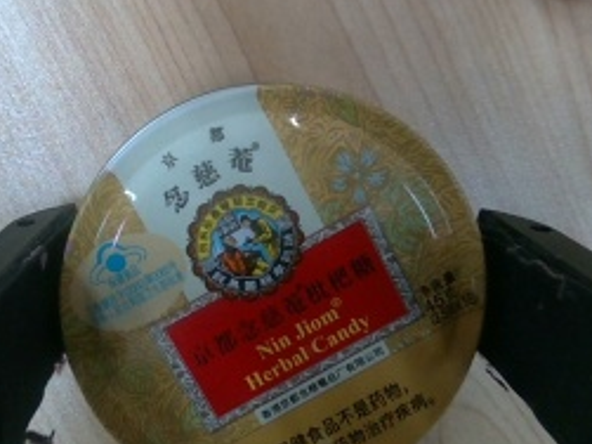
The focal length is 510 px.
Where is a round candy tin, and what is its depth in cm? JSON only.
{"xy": [274, 272], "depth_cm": 7.4}
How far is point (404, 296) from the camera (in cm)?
7.5
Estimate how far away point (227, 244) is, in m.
0.073
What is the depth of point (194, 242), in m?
0.073
